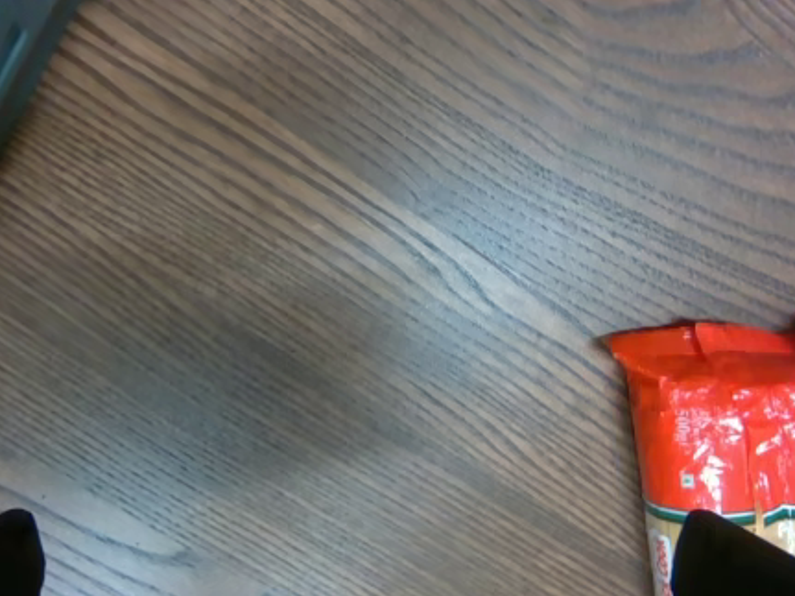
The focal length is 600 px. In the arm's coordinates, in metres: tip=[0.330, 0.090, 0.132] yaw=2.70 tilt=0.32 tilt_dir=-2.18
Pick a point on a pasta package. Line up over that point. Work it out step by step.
Pasta package: at (749, 441)
Spot straight below the gripper: (327, 369)
Error right in the picture ≈ 0.160 m
Error up in the picture ≈ -0.023 m
Picture right, in the arm's axes = (cos(yaw), sin(yaw)) = (cos(2.70), sin(2.70)) = (-0.904, 0.427)
Picture up, in the arm's axes = (-sin(yaw), cos(yaw)) = (-0.427, -0.904)
Move = error right * picture right + error up * picture up = 0.160 * (-0.904, 0.427) + (-0.023) * (-0.427, -0.904) = (-0.135, 0.089) m
Target = tip + move = (0.330, 0.090) + (-0.135, 0.089) = (0.195, 0.179) m
Distance to move = sqrt((-0.135)^2 + 0.089^2) = 0.162 m
Lined up to begin with (within 0.02 m)? 0.162 >= 0.02, so no
